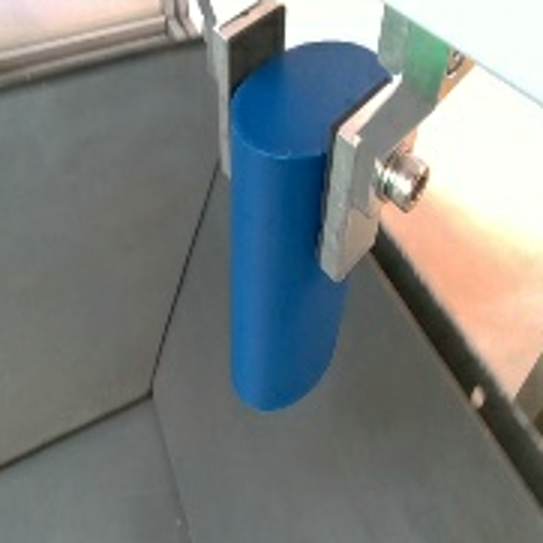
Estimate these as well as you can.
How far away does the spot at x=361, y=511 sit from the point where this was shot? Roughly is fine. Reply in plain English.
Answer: Estimated at 27 cm.
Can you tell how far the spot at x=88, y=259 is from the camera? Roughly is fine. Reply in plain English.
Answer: 38 cm or so.
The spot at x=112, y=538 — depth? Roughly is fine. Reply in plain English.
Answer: It's 35 cm away.
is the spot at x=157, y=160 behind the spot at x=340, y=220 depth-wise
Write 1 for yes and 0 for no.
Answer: 1
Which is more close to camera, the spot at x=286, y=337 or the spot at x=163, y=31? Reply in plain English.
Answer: The spot at x=286, y=337 is nearer.
